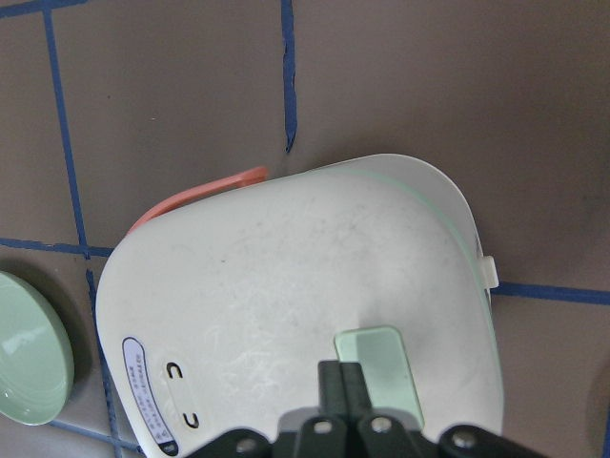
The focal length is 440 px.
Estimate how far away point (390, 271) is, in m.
0.15
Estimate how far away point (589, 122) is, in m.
0.28
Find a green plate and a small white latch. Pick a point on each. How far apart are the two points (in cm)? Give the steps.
Green plate: pixel (36, 363), depth ≈ 53.5 cm
Small white latch: pixel (492, 277), depth ≈ 24.5 cm
Gap across the image ≈ 45.7 cm
Depth gap = 53.5 − 24.5 = 29.0 cm
Straight-line distance = √(gap across the image² + depth gap²) = √(45.7² + 29.0²) = 54.1 cm
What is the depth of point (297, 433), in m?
0.12
